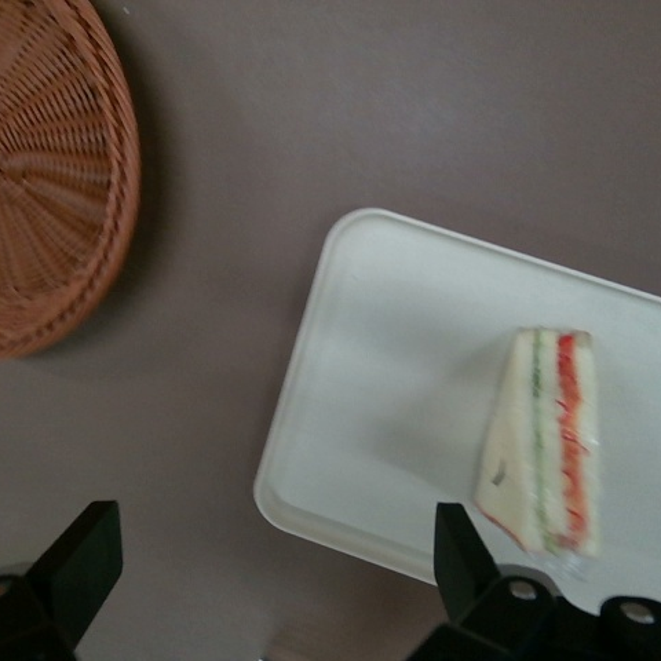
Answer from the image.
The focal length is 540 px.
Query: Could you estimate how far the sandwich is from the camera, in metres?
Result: 0.321
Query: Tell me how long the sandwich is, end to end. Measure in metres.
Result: 0.144
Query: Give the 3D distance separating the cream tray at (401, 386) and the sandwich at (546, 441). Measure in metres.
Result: 0.109
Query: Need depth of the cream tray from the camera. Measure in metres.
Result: 0.395
